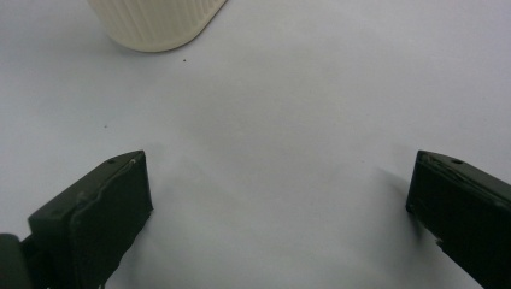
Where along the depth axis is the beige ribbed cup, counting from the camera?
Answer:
about 112 mm
